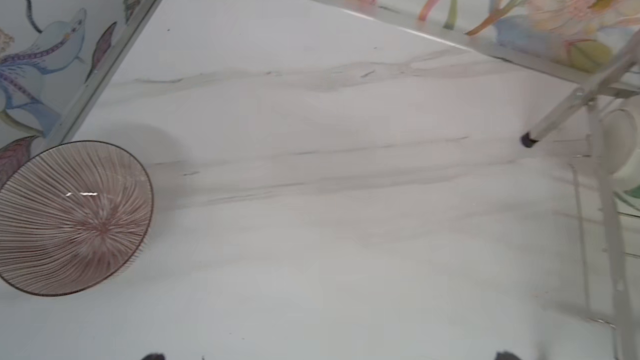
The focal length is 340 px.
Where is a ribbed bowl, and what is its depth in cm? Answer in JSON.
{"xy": [70, 217], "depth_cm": 29.1}
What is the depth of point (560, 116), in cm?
34.8
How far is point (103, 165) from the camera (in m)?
0.288
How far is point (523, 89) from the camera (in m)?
0.425
